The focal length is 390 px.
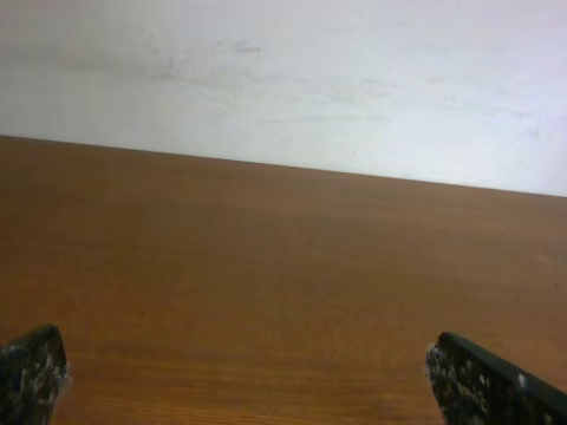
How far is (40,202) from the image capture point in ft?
1.427

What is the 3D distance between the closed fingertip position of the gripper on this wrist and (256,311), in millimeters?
248

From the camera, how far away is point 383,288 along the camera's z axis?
389mm

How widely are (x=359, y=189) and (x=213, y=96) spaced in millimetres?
261

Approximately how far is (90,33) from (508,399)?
0.620 metres

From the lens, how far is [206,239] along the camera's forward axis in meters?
0.421

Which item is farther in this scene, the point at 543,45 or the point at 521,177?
the point at 521,177

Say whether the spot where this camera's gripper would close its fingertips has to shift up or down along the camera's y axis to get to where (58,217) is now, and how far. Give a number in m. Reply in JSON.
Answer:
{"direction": "up", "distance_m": 0.028}

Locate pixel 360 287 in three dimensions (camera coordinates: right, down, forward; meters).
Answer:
(0.076, 0.074, 0.386)

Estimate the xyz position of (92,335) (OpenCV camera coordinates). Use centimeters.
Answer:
(-14.8, 9.6, 28.6)

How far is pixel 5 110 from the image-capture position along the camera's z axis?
0.574m

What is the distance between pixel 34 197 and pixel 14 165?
10.5 cm

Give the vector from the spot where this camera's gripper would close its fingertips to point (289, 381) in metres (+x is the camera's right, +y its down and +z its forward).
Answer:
(0.012, 0.090, 0.185)

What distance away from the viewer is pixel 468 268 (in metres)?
0.442

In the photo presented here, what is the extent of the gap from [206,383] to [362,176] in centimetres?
44.2

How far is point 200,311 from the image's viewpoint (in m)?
0.327

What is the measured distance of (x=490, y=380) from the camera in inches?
3.07

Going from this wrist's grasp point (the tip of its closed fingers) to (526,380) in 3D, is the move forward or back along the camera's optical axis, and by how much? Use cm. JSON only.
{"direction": "back", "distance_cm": 2.2}

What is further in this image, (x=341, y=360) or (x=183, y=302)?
(x=183, y=302)

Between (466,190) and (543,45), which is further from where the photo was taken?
(466,190)

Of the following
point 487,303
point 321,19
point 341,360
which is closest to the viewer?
point 341,360

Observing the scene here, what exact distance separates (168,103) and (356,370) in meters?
0.463

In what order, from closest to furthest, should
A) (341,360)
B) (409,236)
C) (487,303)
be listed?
(341,360) → (487,303) → (409,236)

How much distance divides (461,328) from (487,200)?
326mm

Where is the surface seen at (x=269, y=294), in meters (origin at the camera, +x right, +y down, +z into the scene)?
(-0.013, 0.076, 0.358)

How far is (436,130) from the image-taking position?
606mm

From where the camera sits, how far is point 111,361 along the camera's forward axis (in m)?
0.270
